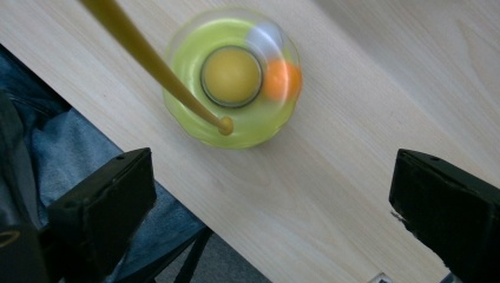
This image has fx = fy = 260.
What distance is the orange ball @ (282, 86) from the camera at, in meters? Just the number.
0.154

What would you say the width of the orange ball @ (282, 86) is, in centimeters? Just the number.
2.4

